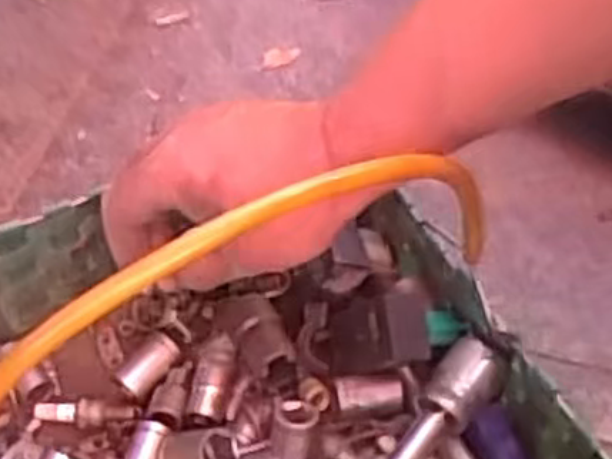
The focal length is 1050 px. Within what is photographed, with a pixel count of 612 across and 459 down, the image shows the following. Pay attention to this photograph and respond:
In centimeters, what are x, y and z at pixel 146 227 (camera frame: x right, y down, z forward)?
(-8.4, -0.1, 54.4)

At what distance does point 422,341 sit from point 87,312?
0.212 metres

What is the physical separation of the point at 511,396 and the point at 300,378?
4.42 inches

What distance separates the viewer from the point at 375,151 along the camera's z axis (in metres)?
0.469

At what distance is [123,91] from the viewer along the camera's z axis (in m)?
0.780

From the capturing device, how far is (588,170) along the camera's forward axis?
72.3 centimetres

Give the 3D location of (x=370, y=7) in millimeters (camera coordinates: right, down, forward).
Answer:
(50, -175, 833)

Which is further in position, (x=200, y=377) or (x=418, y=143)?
(x=200, y=377)

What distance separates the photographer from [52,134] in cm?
75.2

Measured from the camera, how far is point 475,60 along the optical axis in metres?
0.429

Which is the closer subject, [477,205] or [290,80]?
[477,205]

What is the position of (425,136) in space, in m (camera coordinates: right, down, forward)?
(0.052, -0.041, 0.461)

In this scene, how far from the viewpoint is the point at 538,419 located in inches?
20.95

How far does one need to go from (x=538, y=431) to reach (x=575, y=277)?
0.169 m

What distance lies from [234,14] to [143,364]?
1.092 ft

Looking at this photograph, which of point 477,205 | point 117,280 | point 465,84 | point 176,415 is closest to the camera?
point 117,280

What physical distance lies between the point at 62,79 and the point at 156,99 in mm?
73

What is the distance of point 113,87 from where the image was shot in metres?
0.783

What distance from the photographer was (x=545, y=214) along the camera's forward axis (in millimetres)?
702

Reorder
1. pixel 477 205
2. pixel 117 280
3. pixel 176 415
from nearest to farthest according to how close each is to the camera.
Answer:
pixel 117 280
pixel 477 205
pixel 176 415

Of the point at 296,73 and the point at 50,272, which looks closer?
the point at 50,272

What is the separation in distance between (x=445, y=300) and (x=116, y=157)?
284mm

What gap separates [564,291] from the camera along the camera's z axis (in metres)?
0.674
